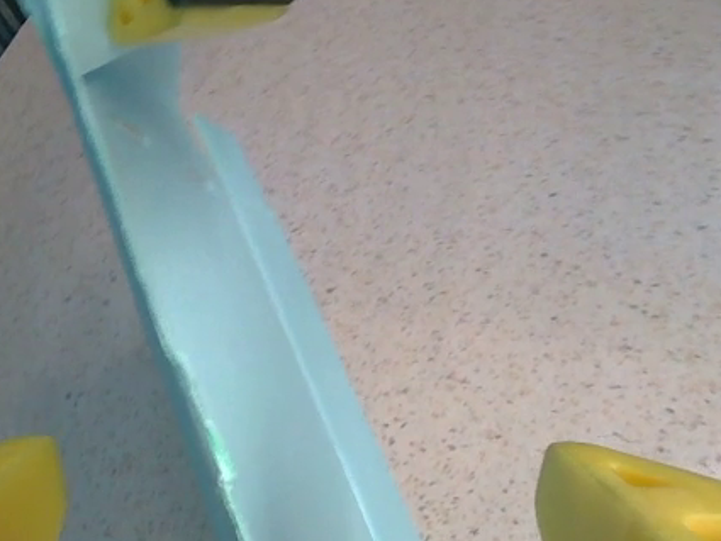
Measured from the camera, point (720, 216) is 452 mm away.
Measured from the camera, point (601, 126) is 501 mm away.
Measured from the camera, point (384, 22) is 592 mm away.
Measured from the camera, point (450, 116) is 525 mm away.
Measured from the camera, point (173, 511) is 391 mm away.
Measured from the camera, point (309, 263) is 470 mm away.
